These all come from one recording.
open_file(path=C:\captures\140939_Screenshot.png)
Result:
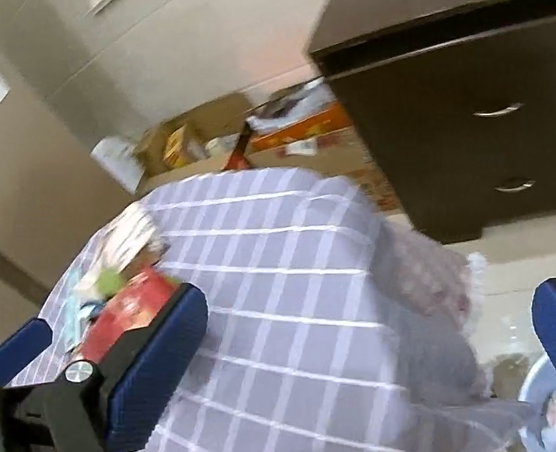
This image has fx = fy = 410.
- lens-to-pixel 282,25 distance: 1.10 metres
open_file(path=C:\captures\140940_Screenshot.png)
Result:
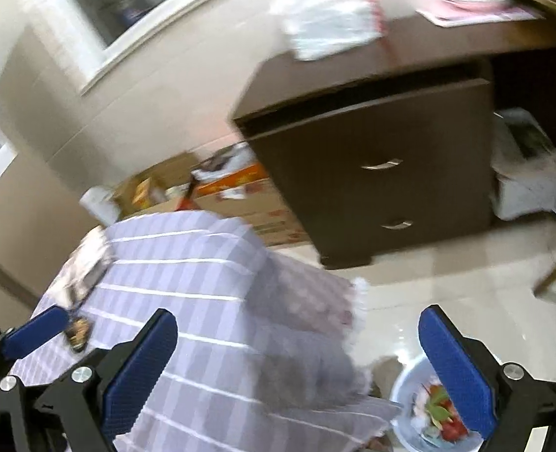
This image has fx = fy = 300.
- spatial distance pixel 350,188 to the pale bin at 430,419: 0.64 metres
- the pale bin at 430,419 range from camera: 0.57 metres
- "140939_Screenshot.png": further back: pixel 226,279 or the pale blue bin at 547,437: the pale blue bin at 547,437
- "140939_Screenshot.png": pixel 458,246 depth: 1.01 metres
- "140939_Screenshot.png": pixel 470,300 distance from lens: 0.56 metres
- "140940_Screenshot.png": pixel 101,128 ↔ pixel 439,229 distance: 1.52 metres
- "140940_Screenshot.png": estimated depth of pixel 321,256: 1.04 metres
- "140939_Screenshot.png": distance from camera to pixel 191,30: 1.20 metres
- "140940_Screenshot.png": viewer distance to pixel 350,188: 0.77 metres
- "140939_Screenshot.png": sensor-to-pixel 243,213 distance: 0.39 metres
